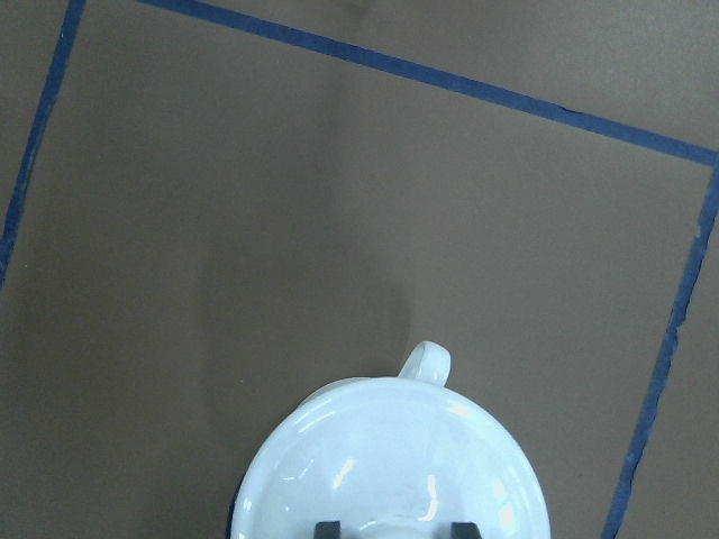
Looking through the camera, the surface at x=508, y=119 is about 12.3 inches away.
The estimated depth of the surface at x=224, y=366 from the camera is 12.4 inches.
From where the picture was taken, the surface at x=10, y=261 is about 12.5 inches away.
The depth of the surface at x=162, y=303 is 12.4 inches.
The actual distance between the surface at x=10, y=261 and the surface at x=224, y=366 is close to 5.7 inches.
In the real scene, the surface at x=244, y=402 and the surface at x=162, y=303 are separated by 3.1 inches, point to point.
